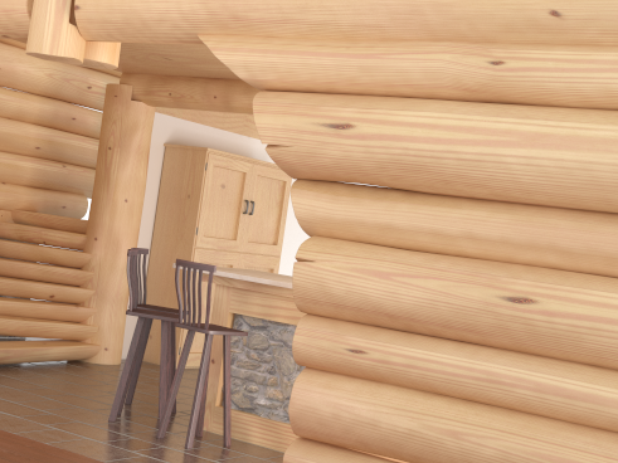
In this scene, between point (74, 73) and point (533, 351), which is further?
point (74, 73)

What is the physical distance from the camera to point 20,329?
35.0 feet

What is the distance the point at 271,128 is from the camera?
652cm

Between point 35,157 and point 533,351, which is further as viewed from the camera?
point 35,157

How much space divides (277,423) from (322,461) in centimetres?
212

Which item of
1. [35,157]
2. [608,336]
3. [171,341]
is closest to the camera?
[608,336]

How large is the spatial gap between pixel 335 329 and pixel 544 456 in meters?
1.36

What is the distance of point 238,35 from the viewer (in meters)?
6.89

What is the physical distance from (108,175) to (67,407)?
11.0ft

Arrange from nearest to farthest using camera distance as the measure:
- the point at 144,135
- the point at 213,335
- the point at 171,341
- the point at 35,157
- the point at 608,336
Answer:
the point at 608,336 → the point at 213,335 → the point at 171,341 → the point at 144,135 → the point at 35,157

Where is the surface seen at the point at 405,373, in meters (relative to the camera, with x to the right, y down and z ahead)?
(0.52, 0.76, 6.06)

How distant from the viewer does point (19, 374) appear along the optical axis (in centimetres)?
999

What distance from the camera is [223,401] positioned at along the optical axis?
8200 mm

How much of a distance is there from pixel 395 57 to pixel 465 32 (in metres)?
0.41

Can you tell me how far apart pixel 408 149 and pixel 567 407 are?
1.57m

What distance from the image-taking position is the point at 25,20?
25.4ft

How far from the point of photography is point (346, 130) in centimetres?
628

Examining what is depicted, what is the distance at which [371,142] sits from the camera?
6.19 metres

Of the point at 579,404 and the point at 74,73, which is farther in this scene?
the point at 74,73

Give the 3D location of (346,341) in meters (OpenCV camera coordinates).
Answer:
(0.21, 0.61, 6.25)

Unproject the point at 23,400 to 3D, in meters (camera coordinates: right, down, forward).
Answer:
(-2.27, 1.35, 8.74)

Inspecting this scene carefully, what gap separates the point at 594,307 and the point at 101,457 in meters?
3.38

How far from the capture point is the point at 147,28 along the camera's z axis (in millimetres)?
7214
